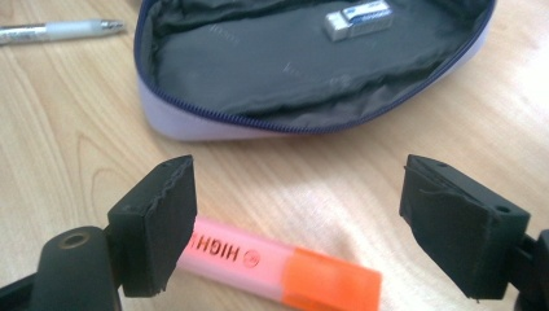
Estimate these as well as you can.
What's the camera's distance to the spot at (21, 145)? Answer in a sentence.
I'd say 16.6 centimeters.
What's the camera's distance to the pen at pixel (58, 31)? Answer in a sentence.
I'd say 20.2 centimeters.
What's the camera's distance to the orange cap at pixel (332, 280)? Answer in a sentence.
I'd say 11.8 centimeters.
